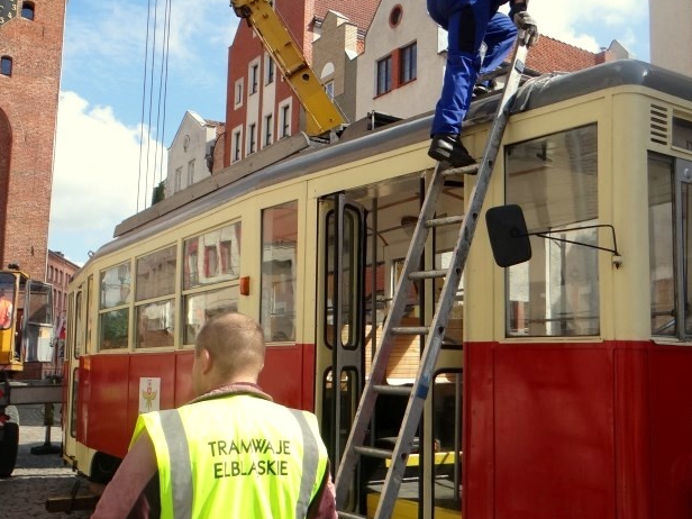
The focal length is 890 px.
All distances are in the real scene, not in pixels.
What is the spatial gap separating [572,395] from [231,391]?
187 cm

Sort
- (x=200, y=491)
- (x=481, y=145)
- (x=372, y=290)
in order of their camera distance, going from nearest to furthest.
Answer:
(x=200, y=491) < (x=481, y=145) < (x=372, y=290)

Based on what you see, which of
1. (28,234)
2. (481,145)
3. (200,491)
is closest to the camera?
(200,491)

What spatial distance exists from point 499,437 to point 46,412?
13.2m

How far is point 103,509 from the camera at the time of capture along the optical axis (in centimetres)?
215

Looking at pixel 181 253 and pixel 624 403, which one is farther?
pixel 181 253

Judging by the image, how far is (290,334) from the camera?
550cm

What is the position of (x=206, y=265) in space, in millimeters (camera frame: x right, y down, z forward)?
(-1054, 47, 6798)

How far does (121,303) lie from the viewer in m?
8.93

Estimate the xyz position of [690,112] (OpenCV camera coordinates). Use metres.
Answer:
(1.55, -0.66, 3.94)

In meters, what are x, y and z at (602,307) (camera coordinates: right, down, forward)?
(1.08, 0.20, 3.70)

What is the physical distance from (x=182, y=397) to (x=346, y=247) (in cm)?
233

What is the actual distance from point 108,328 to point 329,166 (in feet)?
15.8

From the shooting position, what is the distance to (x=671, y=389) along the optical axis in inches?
143

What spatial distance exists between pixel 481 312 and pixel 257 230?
218 cm

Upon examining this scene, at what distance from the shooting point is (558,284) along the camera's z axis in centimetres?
395

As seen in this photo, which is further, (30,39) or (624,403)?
(30,39)

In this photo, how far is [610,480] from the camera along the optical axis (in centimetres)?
354

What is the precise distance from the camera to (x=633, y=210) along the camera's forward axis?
12.0ft

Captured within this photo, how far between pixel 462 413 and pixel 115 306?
5562 millimetres

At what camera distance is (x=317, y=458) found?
2.46 m

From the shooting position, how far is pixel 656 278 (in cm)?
375

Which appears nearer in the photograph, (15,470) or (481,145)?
(481,145)
